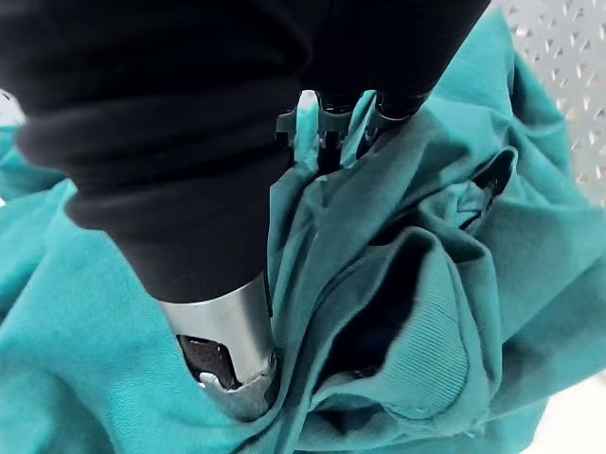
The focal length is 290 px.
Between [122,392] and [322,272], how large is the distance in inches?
3.03

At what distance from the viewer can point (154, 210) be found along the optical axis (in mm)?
49

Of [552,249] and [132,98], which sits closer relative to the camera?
[132,98]

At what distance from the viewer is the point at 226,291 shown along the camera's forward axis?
61 millimetres

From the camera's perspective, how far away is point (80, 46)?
1.40 inches

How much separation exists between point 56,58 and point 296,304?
3.06 inches

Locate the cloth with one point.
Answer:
(455, 265)

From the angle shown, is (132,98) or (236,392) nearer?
(132,98)

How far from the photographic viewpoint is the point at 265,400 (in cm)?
8.1

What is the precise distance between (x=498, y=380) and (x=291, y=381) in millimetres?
60

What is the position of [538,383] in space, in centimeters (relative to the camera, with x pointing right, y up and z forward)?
(8.4, -5.1, 9.8)

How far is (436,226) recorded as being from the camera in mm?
101

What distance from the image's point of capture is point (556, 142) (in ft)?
0.501

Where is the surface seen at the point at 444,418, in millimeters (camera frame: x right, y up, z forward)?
(40, -49, 77)

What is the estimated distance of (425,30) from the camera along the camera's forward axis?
0.199ft

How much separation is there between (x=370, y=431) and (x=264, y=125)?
97 millimetres

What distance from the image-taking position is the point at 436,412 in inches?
3.04

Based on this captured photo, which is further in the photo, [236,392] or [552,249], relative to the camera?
[552,249]
